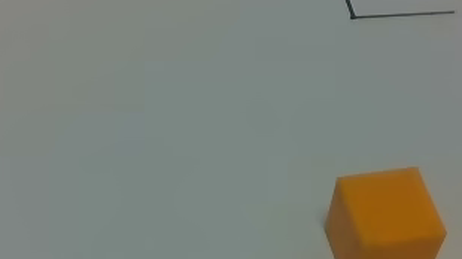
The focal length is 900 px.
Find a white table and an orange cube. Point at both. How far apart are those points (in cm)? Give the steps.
White table: at (61, 168), depth ~ 37.8 cm
Orange cube: at (386, 228), depth ~ 32.5 cm
Gap across the image ~ 12.9 cm
Depth gap = 37.8 - 32.5 = 5.3 cm
Distance = sqrt(gap across the image**2 + depth gap**2) = sqrt(12.9**2 + 5.3**2) = 13.9 cm
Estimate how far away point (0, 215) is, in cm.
36.0
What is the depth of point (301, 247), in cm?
35.5
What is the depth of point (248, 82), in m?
0.420
